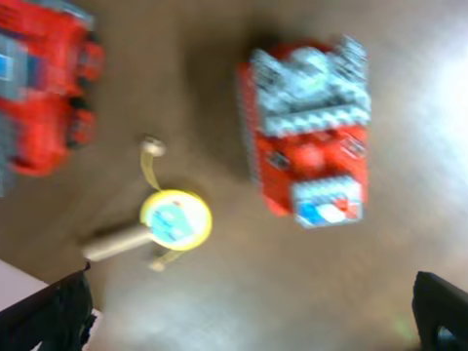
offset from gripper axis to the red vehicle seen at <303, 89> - Right by 2.9 centimeters; up by 4.4 centimeters.
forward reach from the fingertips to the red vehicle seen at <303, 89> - 9.0 centimeters.
